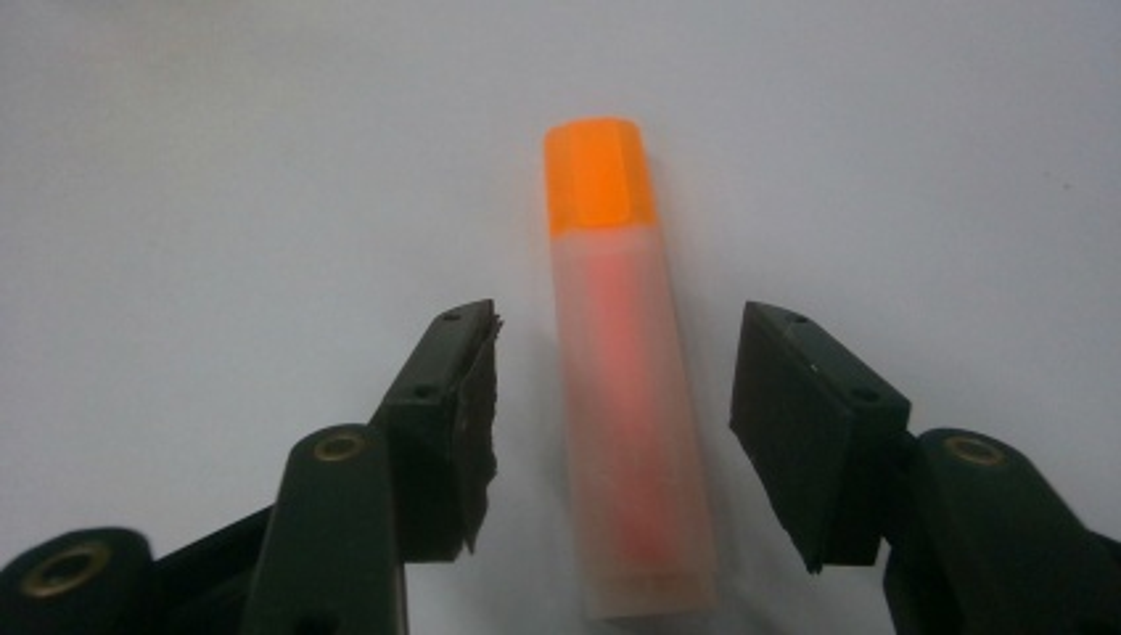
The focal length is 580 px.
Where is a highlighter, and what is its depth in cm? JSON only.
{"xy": [635, 474], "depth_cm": 10.7}
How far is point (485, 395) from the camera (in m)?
0.086
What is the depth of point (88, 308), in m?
0.150
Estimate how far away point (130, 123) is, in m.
0.181
